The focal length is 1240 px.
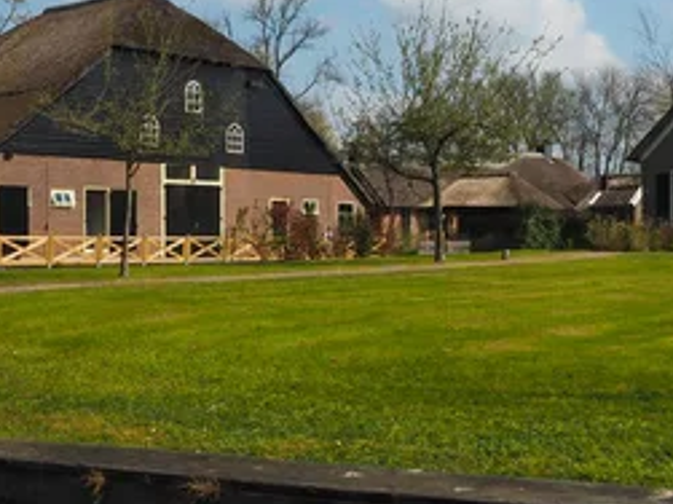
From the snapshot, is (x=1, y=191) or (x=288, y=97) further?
(x=288, y=97)

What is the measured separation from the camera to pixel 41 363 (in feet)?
35.9

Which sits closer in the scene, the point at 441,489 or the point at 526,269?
the point at 441,489

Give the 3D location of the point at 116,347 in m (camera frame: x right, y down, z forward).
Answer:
(-2.04, 0.89, 11.83)

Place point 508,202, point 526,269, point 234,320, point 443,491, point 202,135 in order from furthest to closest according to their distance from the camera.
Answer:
point 508,202
point 202,135
point 526,269
point 234,320
point 443,491

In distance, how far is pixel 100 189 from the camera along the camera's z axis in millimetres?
36966

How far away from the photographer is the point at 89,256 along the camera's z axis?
115 feet

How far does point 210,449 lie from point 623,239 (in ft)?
104

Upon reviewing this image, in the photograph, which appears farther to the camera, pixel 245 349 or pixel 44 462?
pixel 245 349

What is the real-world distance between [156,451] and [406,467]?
3.94 ft

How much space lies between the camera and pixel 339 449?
6.65m

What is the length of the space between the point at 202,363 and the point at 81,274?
16.4m

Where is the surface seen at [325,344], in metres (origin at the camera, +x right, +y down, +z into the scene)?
(-0.09, 0.84, 11.31)

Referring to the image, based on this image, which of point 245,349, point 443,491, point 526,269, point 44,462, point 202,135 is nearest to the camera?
point 443,491

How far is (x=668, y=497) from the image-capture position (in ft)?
15.5

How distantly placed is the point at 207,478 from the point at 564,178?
200 ft

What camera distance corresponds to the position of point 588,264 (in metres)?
27.0

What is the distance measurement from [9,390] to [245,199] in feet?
104

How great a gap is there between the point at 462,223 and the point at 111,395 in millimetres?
48515

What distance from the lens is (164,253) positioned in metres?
36.4

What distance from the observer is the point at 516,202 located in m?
55.2

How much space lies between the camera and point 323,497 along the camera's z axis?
5.13 metres

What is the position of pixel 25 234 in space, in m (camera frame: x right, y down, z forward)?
(-8.44, -0.49, 34.73)
